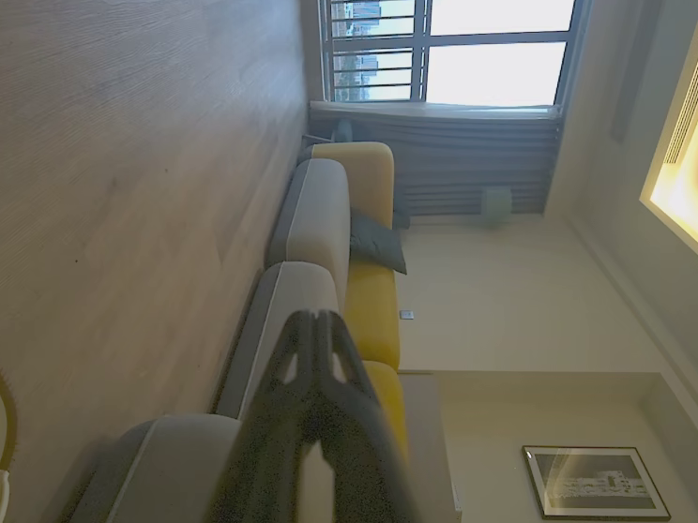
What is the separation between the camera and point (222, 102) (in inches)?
62.43

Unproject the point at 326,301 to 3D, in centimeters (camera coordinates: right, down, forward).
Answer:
(-9.9, 16.2, 185.9)

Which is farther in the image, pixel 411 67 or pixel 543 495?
pixel 411 67

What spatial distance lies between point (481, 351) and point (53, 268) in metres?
2.78

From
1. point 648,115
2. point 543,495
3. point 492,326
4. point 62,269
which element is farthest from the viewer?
point 648,115

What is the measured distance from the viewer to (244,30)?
1.87 m

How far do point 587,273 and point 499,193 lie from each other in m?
1.02

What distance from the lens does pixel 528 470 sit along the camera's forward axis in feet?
9.25

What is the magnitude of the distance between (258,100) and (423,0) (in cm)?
259.6

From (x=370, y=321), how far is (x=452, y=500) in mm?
989

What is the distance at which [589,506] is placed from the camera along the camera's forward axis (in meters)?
2.65

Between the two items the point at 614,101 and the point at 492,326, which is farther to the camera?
the point at 614,101

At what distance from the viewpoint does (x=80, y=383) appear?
766 mm

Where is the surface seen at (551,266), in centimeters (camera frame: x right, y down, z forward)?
(170.8, 4.3, 396.1)

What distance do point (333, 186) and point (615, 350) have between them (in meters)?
2.23

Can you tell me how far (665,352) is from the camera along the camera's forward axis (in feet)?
10.43

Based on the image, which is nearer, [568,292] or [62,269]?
[62,269]

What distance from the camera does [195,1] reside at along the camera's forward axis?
1320mm

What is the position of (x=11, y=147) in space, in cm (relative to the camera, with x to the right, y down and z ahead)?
(-47.6, -16.2, 61.4)

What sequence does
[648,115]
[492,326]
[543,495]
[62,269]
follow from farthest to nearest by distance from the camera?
[648,115], [492,326], [543,495], [62,269]

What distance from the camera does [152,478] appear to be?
696 mm

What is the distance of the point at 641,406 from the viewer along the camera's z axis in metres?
3.20

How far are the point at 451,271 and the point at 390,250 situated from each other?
870 mm
